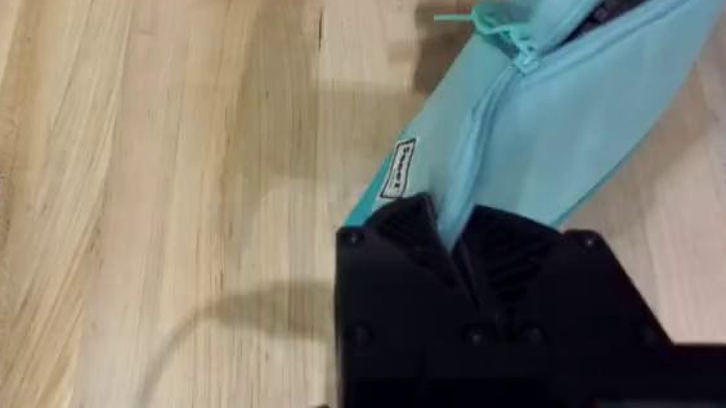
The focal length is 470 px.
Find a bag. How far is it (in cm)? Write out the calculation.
Position in the image: (558, 88)
Endpoints: (468, 42), (640, 141)
Size in the image = √((640 - 468)² + (141 - 42)²) = 198 px
Actual size ≈ 9.6 cm
Depth = focal length × actual size / size in the image = 470 × 9.6 / 198 = 22.8 cm
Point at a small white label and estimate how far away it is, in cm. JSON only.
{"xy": [395, 184], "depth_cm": 23.2}
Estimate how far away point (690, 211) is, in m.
0.257
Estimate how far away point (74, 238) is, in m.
0.295
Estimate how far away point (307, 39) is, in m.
0.317
